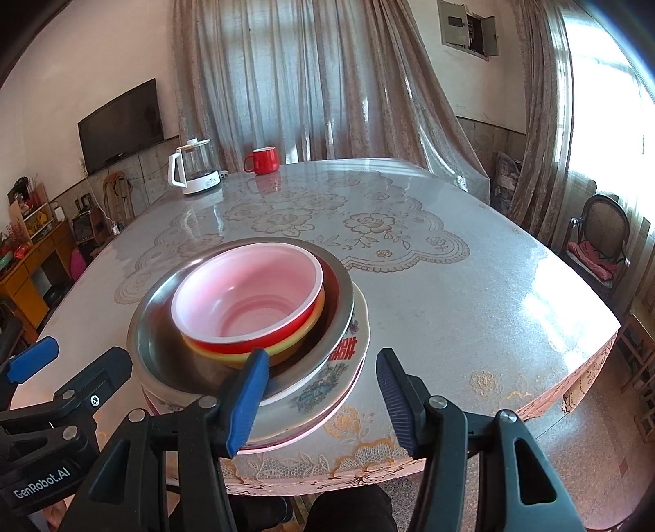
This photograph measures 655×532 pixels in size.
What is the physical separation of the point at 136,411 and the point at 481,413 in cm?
22.1

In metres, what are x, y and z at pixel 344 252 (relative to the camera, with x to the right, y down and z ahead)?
(0.030, -0.046, 0.346)

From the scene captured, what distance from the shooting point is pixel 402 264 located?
1.033 feet

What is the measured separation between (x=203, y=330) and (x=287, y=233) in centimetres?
26.0

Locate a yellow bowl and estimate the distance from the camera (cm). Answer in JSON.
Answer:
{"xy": [282, 352], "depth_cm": 14.7}

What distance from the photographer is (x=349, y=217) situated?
0.440m

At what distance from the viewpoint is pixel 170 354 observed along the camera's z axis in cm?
15.6

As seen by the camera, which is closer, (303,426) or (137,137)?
(303,426)

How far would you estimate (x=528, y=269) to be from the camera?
291mm

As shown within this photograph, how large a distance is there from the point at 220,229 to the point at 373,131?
5.492 ft

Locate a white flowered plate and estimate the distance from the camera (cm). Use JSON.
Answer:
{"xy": [327, 380], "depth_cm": 15.1}

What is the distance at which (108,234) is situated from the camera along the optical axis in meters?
1.775

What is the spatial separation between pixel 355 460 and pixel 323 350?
0.086 m

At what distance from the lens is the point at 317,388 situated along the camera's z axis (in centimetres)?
14.6

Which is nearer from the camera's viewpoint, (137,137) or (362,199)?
(362,199)

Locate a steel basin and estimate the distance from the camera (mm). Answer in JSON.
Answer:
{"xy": [159, 327], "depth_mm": 168}

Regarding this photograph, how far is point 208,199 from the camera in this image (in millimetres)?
623

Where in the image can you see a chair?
(601, 241)

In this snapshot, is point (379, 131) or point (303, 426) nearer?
point (303, 426)

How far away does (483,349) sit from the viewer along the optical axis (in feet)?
0.657

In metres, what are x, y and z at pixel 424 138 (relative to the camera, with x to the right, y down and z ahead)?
(0.755, -1.085, 1.520)
